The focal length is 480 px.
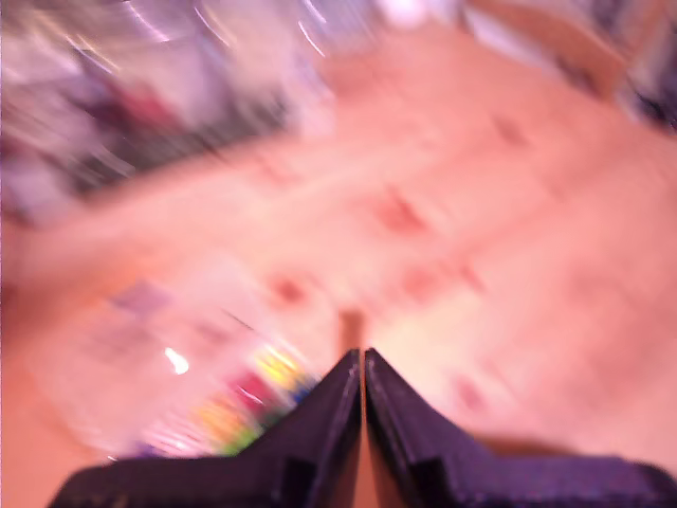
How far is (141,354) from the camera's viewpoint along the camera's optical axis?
0.333 m

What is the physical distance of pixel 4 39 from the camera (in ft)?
1.199

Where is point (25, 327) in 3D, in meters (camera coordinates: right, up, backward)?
(-0.229, -0.048, -0.343)

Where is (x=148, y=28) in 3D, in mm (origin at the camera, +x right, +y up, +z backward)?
(-158, 186, -385)

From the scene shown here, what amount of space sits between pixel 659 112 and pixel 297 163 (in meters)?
0.458

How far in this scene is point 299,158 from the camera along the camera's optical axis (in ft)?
1.609

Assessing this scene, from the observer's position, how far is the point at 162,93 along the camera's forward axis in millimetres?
409

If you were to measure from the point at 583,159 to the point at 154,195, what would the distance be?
43.8cm

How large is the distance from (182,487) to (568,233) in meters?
0.443

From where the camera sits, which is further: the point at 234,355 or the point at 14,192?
the point at 14,192

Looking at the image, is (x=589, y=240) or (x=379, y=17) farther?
(x=379, y=17)

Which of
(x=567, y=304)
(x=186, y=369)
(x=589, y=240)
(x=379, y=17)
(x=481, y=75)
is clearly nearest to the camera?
(x=186, y=369)

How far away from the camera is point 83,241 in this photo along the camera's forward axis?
0.400m

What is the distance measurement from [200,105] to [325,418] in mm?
400

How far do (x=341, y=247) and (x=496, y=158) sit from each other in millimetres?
213

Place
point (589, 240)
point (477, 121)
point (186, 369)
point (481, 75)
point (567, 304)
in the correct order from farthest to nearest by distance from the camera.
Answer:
1. point (481, 75)
2. point (477, 121)
3. point (589, 240)
4. point (567, 304)
5. point (186, 369)

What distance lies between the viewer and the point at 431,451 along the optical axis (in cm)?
8.0

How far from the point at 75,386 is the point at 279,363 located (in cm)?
13.3

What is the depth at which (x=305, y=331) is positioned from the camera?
13.85 inches

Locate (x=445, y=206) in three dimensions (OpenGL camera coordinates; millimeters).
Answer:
(95, 50, -452)

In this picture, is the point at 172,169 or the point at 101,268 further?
the point at 172,169

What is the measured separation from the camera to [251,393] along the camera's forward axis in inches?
12.17

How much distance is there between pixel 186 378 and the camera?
32.2 centimetres
